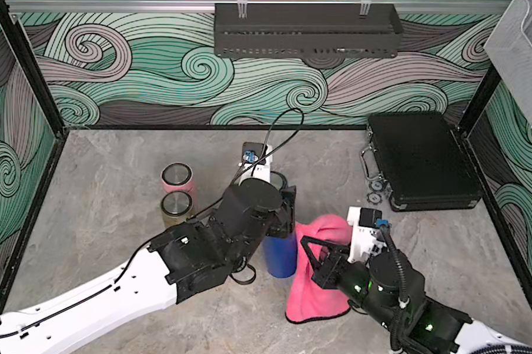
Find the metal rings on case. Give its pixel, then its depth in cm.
(372, 167), 114.8 cm
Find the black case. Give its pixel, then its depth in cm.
(420, 176), 107.0 cm
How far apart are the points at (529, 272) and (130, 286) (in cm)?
96.4
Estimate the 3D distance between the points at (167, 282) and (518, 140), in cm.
97.6
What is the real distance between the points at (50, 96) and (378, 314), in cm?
99.8
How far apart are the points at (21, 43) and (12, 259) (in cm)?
52.2
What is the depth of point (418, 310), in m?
0.607
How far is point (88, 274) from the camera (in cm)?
94.6
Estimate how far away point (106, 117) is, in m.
1.263
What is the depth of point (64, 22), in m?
1.023
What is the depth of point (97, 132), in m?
1.223
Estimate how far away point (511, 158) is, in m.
1.082
